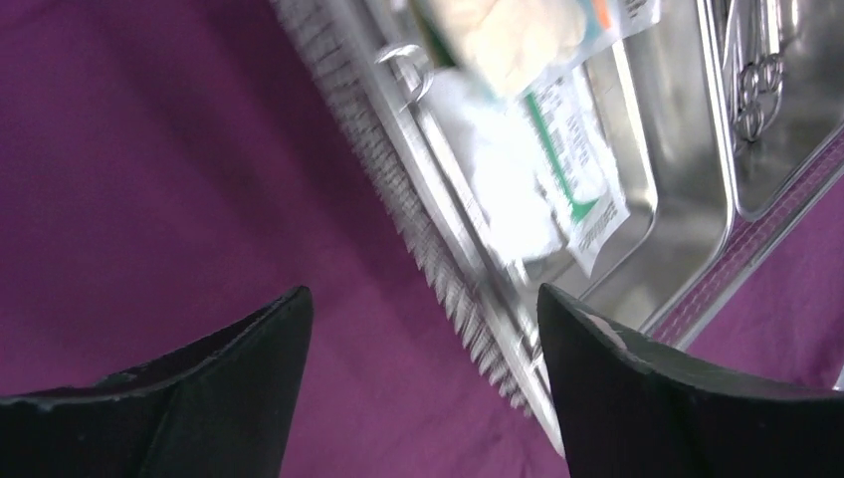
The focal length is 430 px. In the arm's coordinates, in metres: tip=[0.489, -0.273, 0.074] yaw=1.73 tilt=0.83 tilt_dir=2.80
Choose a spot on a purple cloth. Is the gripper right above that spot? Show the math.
Purple cloth: pixel (188, 201)
Going straight down, the gripper lands at: (369, 263)
Offset right in the image ≈ -0.070 m
Offset up in the image ≈ 0.031 m
Image right, in the arm's axes = (cos(yaw), sin(yaw)) = (cos(1.73), sin(1.73)) = (-0.159, 0.987)
Image up, in the arm's axes = (-sin(yaw), cos(yaw)) = (-0.987, -0.159)
Move = offset right × image right + offset up × image up = -0.070 × (-0.159, 0.987) + 0.031 × (-0.987, -0.159) = (-0.019, -0.074) m
Goal = tip + move = (0.489, -0.273) + (-0.019, -0.074) = (0.470, -0.347) m
Distance to move = √((-0.019)² + (-0.074)²) = 0.076 m
Lined up (within 0.02 m)? 0.076 ≥ 0.02, so no
